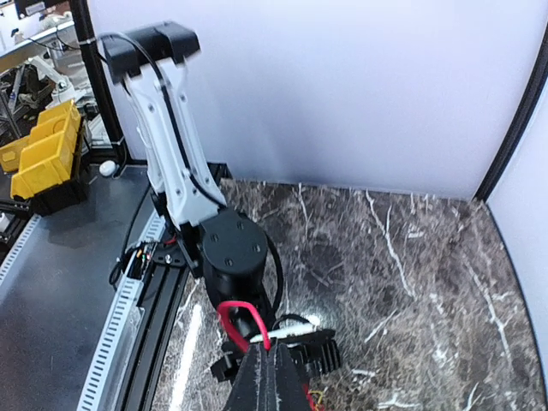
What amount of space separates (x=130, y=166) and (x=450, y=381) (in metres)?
0.878

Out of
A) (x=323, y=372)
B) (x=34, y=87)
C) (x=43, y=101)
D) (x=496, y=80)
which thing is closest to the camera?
(x=323, y=372)

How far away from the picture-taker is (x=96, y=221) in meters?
0.610

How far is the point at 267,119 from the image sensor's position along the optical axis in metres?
0.631

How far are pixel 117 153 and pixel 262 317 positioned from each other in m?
0.645

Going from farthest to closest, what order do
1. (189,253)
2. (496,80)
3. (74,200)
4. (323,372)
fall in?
(74,200) > (496,80) > (189,253) > (323,372)

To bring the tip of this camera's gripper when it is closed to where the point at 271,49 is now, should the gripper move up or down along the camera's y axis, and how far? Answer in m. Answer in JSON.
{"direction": "up", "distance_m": 0.356}

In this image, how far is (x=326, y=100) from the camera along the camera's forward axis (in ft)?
1.906

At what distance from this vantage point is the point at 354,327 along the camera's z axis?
447mm

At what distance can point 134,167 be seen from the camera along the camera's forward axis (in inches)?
29.27

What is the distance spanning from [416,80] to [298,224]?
0.394 m

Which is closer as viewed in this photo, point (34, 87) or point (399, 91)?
point (399, 91)

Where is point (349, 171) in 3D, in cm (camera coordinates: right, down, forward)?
(20.8, -8.6, 70.8)

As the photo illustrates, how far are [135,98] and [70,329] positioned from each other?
43.6 cm

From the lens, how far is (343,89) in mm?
556

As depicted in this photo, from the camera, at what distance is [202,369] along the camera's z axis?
15.80 inches

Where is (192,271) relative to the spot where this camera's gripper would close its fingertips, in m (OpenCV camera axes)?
(-0.087, 0.024, 0.238)

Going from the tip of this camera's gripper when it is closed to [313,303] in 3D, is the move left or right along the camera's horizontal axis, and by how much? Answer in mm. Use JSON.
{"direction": "right", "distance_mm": 82}

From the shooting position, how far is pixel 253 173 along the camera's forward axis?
2.454ft

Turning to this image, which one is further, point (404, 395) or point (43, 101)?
point (43, 101)

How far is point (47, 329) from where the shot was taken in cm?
41.9

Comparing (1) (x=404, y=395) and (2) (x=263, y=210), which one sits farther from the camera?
(2) (x=263, y=210)

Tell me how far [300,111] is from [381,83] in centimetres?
18.5

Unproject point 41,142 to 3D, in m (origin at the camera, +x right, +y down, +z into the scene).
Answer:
(-0.570, -0.162, 0.584)

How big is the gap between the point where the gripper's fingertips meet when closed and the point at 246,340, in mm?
189

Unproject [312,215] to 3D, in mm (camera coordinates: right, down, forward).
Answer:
(100, 19, 622)

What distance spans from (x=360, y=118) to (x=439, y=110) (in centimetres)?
18.6
